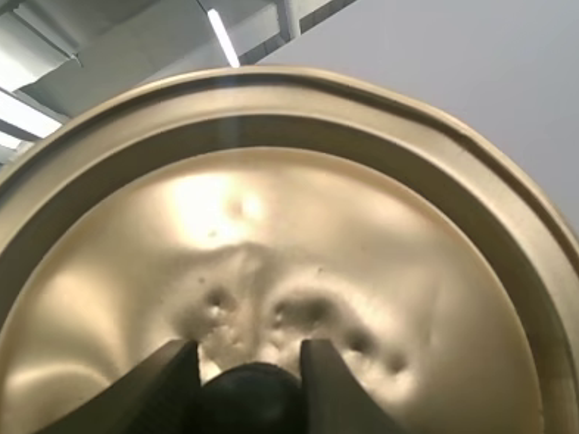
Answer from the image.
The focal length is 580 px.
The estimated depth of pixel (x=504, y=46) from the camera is 39.5 centimeters.
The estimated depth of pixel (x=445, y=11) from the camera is 40.1 centimeters.
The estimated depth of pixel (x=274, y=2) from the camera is 186.5 centimeters.
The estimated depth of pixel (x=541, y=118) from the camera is 38.2 centimeters.
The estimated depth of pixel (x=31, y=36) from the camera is 151.8 centimeters.
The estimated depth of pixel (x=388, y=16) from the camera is 40.5 centimeters.
